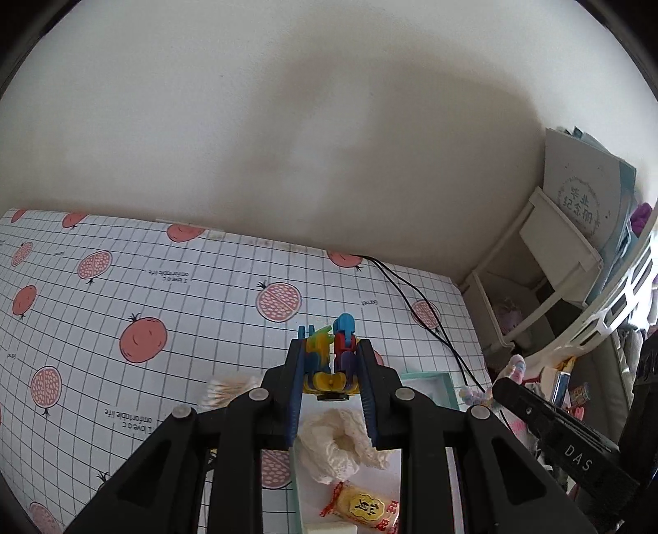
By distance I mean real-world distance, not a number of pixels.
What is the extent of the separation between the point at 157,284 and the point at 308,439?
0.926 feet

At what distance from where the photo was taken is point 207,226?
1.405 feet

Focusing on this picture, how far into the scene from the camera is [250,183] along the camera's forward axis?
379 millimetres

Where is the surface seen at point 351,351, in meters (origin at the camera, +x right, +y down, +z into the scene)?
(0.011, 0.035, 0.117)

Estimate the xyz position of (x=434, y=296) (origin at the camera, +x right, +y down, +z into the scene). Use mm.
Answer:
(224, 40, 499)

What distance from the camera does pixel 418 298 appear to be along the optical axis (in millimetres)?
475

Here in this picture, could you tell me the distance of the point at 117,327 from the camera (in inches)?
9.27

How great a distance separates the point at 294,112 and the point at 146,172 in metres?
0.276

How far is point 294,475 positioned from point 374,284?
0.345 meters

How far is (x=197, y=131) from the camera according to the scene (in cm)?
29.9

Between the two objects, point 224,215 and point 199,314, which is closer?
point 199,314

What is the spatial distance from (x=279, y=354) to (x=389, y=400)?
0.255 meters

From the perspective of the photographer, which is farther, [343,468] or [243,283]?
[243,283]

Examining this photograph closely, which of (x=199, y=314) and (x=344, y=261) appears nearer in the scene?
(x=199, y=314)

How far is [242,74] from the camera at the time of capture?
246 millimetres

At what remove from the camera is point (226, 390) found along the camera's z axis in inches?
9.37

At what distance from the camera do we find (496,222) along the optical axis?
451 millimetres
